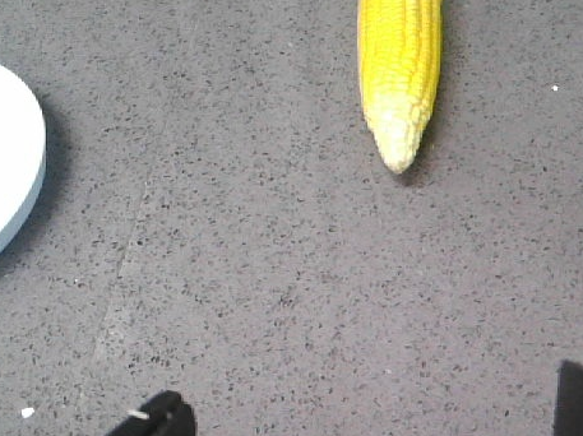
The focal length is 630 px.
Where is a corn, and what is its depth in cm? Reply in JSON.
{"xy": [401, 0], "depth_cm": 35.2}
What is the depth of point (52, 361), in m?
0.29
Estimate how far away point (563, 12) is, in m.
0.42
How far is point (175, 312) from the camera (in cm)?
29.8
